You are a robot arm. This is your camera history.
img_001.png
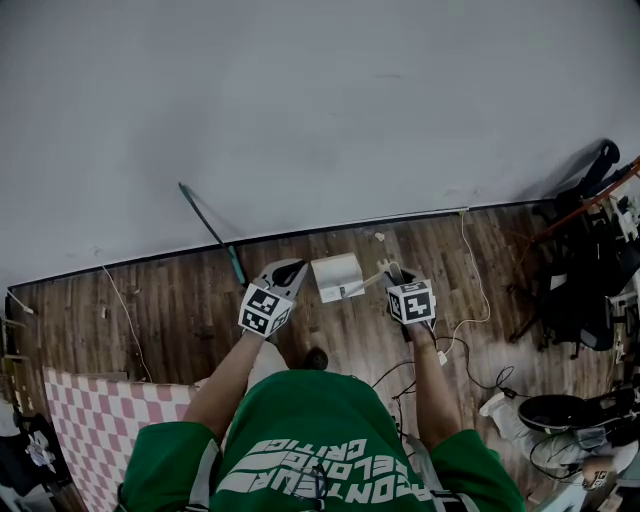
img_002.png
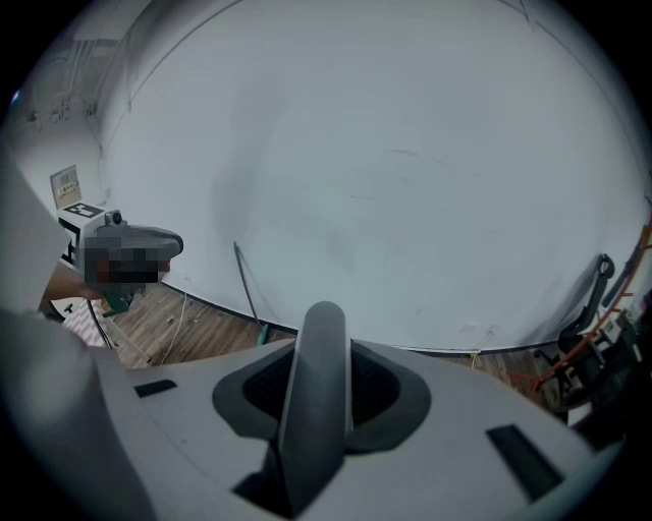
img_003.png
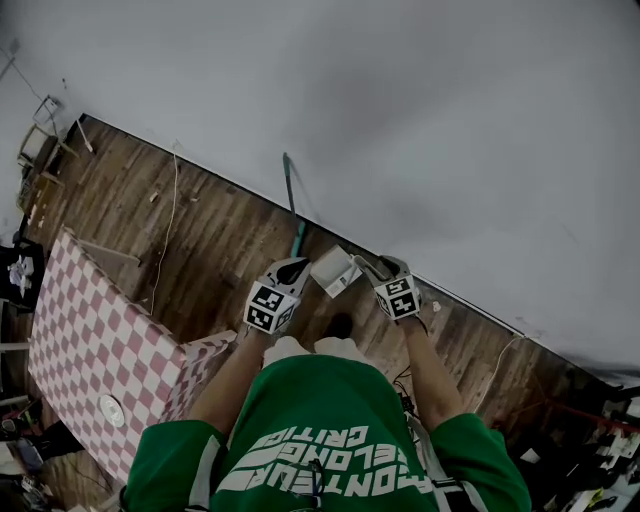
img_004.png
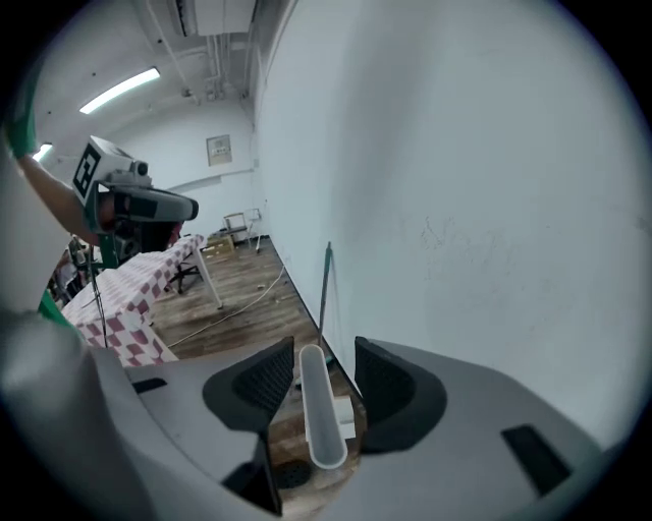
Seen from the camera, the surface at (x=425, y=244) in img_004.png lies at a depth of 0.225 m.
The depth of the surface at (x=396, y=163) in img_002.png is 0.419 m.
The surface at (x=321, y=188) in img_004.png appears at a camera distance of 0.515 m.
